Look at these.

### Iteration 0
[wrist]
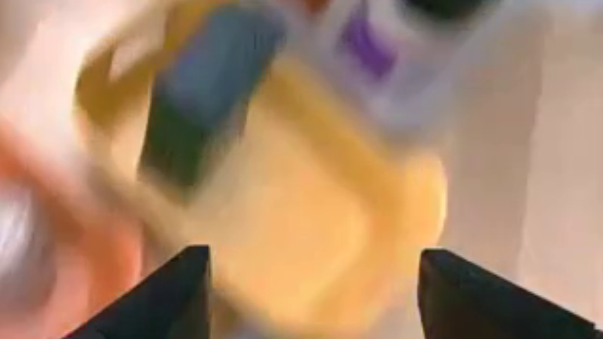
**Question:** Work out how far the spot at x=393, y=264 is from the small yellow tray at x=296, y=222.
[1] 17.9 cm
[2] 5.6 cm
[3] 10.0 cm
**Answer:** 2

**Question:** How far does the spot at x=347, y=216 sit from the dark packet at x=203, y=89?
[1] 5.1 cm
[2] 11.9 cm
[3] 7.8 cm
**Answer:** 2

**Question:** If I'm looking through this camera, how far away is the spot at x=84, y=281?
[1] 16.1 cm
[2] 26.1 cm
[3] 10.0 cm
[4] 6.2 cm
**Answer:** 2

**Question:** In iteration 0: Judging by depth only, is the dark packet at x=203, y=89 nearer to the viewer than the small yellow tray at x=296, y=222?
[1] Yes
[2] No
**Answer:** 1


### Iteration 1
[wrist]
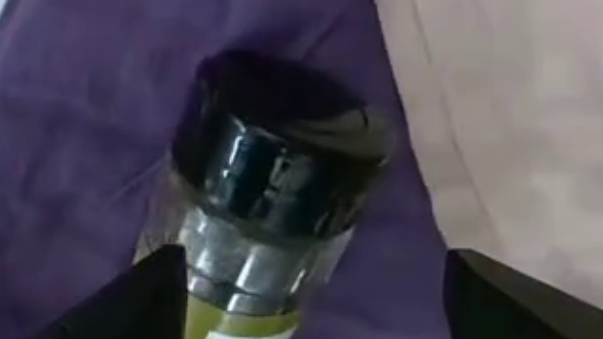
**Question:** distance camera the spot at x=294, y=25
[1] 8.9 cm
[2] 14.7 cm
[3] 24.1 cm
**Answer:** 2

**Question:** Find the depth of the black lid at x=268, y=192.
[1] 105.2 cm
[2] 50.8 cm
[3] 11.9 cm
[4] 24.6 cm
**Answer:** 3

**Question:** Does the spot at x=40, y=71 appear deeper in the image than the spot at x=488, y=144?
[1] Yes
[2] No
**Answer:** 2


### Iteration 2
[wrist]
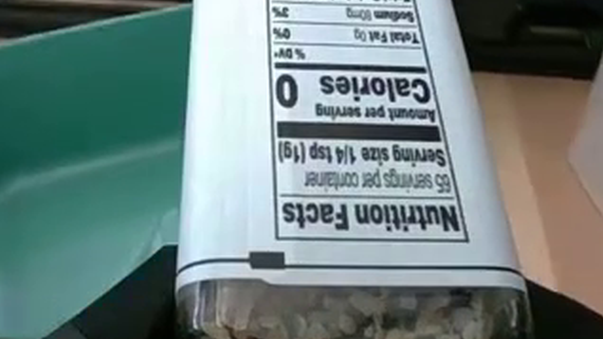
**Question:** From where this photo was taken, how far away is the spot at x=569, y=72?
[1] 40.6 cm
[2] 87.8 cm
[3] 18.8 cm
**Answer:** 1

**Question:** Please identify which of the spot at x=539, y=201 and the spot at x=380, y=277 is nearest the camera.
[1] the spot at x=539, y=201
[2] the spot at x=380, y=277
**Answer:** 2

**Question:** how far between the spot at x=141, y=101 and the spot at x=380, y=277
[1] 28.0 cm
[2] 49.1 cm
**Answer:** 1


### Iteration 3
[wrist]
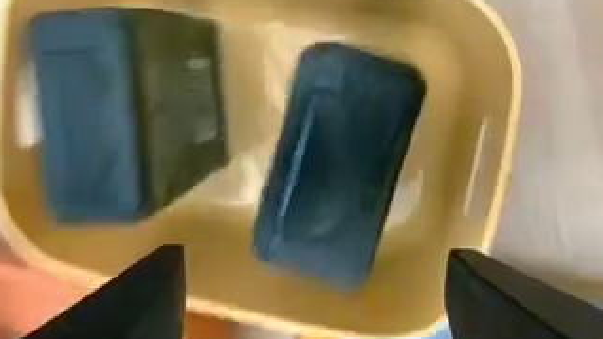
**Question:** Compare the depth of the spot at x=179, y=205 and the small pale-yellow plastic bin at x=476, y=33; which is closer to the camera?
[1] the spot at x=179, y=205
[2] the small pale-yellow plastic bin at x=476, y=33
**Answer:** 2

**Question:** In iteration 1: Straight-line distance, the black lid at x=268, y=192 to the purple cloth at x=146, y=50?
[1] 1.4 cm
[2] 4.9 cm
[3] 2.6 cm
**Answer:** 2

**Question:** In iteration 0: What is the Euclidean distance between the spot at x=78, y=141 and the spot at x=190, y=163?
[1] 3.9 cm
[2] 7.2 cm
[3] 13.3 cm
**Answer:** 2

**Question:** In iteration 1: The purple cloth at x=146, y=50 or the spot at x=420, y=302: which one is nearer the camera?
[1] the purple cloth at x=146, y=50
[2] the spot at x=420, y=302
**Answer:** 1

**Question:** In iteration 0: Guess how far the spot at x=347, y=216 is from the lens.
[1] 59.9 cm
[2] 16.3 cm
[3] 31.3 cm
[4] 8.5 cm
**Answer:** 3

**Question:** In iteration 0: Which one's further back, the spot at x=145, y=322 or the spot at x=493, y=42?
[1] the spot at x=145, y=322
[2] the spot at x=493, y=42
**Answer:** 2

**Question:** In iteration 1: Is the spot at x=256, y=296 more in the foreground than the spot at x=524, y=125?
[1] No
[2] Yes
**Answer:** 2

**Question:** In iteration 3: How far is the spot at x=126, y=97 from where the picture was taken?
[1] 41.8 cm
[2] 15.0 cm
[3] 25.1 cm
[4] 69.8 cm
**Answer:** 2

